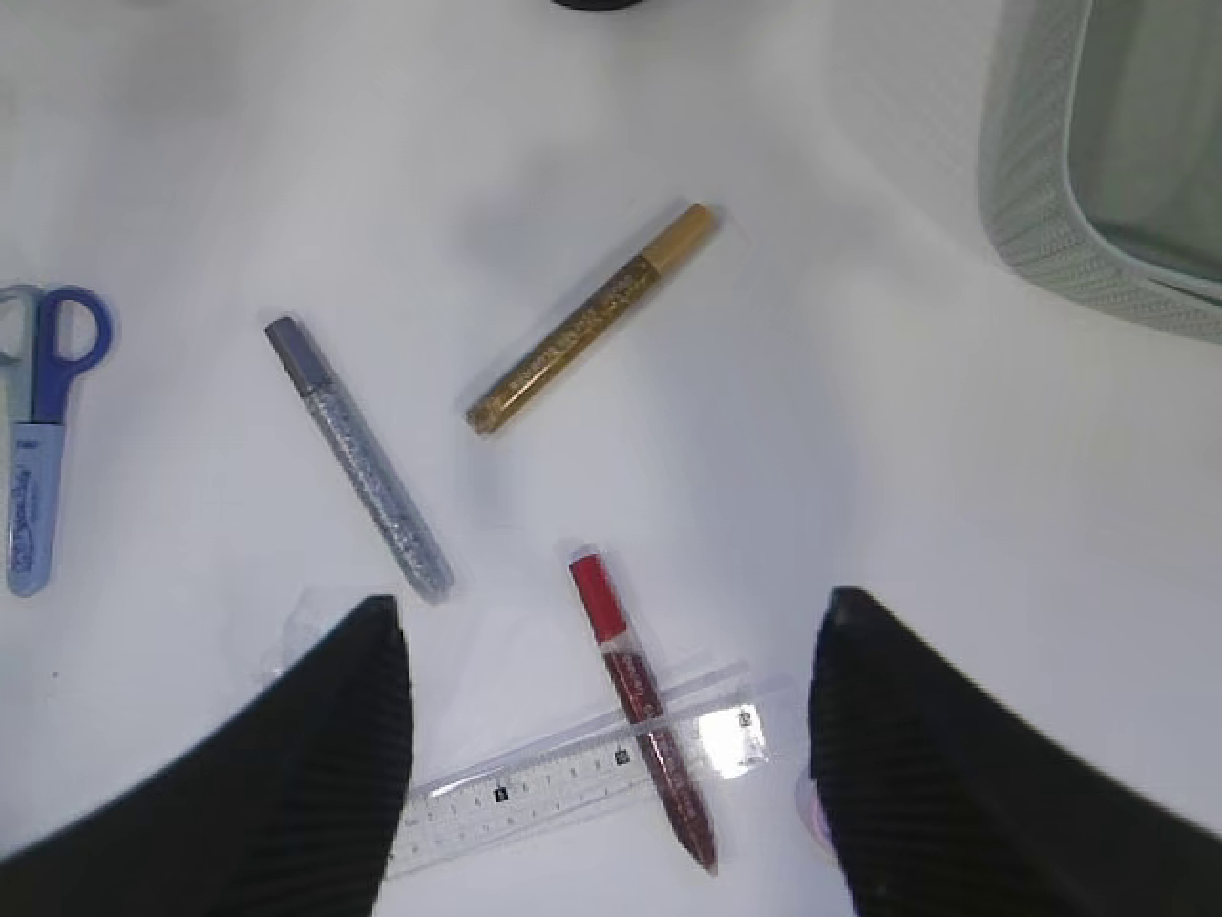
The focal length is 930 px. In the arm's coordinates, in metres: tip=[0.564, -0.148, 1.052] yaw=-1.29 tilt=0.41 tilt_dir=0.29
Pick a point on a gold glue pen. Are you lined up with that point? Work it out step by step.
Gold glue pen: at (694, 228)
Spot straight below the gripper: (597, 473)
Error right in the picture ~ 0.040 m
Error up in the picture ~ 0.100 m
Picture right, in the arm's axes = (cos(yaw), sin(yaw)) = (cos(-1.29), sin(-1.29)) = (0.277, -0.961)
Picture up, in the arm's axes = (-sin(yaw), cos(yaw)) = (0.961, 0.277)
Move = error right * picture right + error up * picture up = 0.040 * (0.277, -0.961) + 0.100 * (0.961, 0.277) = (0.107, -0.011) m
New position = tip + move = (0.564, -0.148) + (0.107, -0.011) = (0.671, -0.159) m
Distance to move = sqrt(0.107**2 + (-0.011)**2) = 0.108 m
Lined up (within 0.02 m)? 0.108 >= 0.02, so no
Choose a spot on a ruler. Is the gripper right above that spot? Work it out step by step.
Ruler: at (545, 788)
Spot straight below the gripper: (597, 473)
Error right in the picture ~ -0.021 m
Error up in the picture ~ -0.123 m
Picture right, in the arm's axes = (cos(yaw), sin(yaw)) = (cos(-1.29), sin(-1.29)) = (0.277, -0.961)
Picture up, in the arm's axes = (-sin(yaw), cos(yaw)) = (0.961, 0.277)
Move = error right * picture right + error up * picture up = -0.021 * (0.277, -0.961) + (-0.123) * (0.961, 0.277) = (-0.124, -0.014) m
New position = tip + move = (0.564, -0.148) + (-0.124, -0.014) = (0.440, -0.162) m
Distance to move = sqrt((-0.124)**2 + (-0.014)**2) = 0.125 m
Lined up (within 0.02 m)? 0.125 >= 0.02, so no
